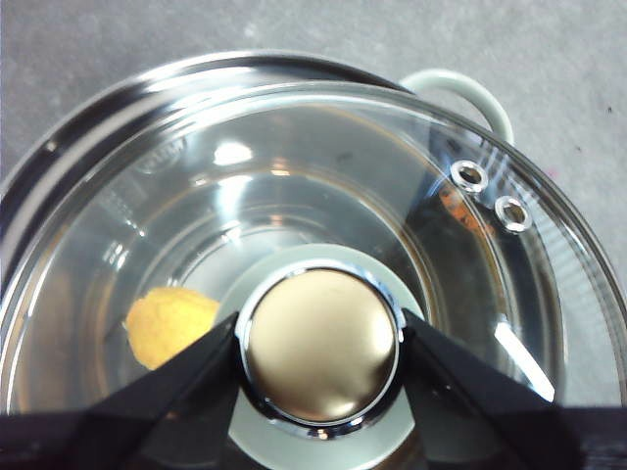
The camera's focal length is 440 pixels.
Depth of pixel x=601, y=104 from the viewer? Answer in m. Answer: 0.387
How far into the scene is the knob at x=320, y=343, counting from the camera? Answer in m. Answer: 0.106
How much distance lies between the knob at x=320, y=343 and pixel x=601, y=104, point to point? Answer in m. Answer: 0.397
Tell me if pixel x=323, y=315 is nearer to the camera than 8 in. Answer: yes
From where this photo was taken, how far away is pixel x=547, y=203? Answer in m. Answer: 0.186
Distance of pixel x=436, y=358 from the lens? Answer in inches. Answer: 3.8
